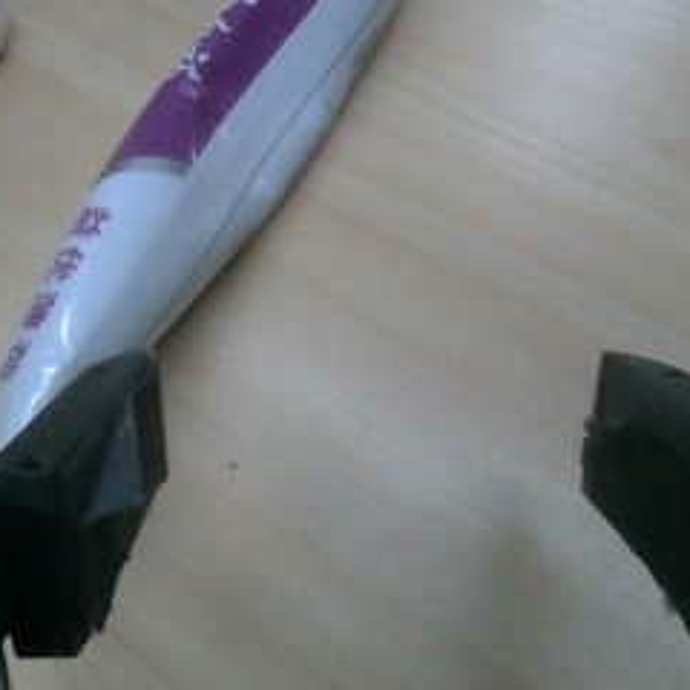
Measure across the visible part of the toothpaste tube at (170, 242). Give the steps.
Real span ≈ 3.0 cm
Opposite edges: (93, 188), (215, 274)
Span in the image = √((215 − 93)² + (274 − 188)²) = 149 px
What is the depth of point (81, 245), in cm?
11.8
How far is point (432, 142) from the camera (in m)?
0.171
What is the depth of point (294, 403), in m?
0.137
